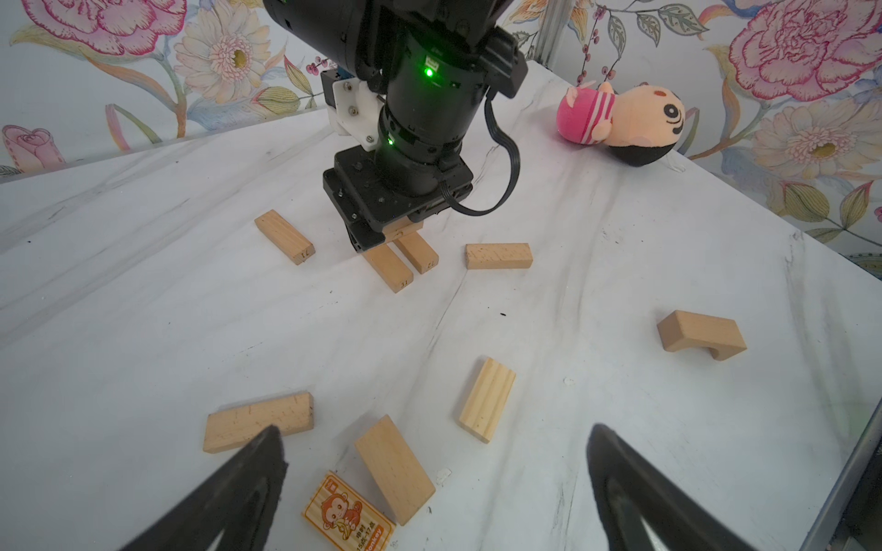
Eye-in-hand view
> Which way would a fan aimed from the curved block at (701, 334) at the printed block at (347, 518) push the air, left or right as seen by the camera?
left
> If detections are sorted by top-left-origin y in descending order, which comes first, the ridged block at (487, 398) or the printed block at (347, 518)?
the printed block
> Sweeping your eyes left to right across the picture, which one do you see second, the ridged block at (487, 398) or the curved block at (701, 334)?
the curved block
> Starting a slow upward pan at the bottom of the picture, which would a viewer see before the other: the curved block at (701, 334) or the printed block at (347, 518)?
the printed block
